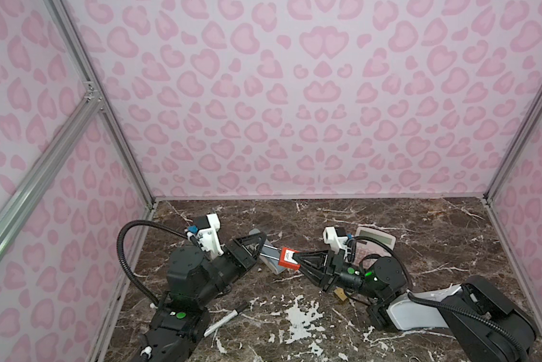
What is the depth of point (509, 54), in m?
0.905
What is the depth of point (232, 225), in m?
1.156
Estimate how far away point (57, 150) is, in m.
0.782
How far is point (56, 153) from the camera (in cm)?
77.6
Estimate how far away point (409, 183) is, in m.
1.232
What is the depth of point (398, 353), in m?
0.890
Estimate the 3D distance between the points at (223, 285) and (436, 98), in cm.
77.8
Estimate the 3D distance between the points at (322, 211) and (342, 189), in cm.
12.1
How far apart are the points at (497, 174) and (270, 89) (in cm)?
78.7
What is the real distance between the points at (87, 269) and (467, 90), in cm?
112.8
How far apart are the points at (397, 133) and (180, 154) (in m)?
0.671
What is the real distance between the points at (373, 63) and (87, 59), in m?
0.714
